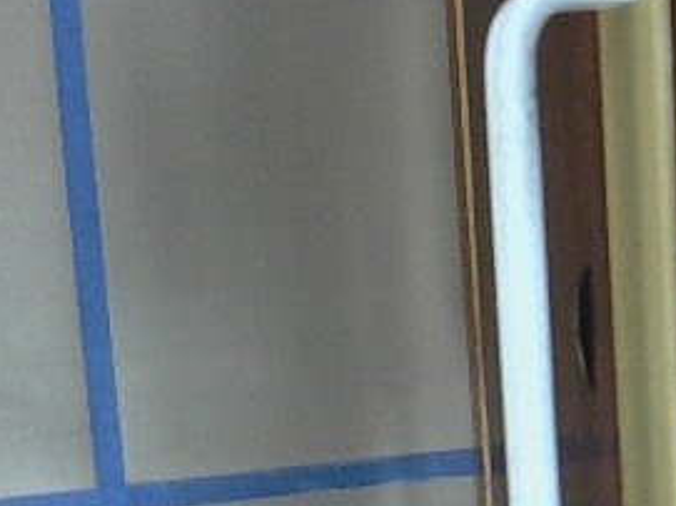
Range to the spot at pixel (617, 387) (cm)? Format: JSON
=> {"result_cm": 28}
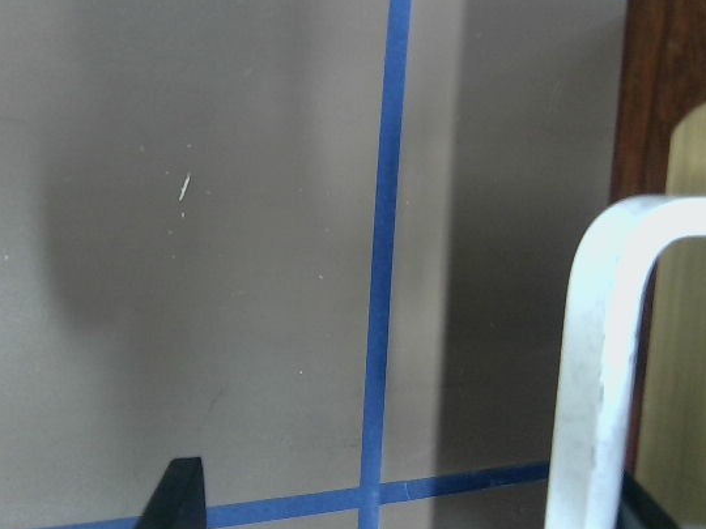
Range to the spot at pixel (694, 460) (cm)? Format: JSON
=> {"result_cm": 14}
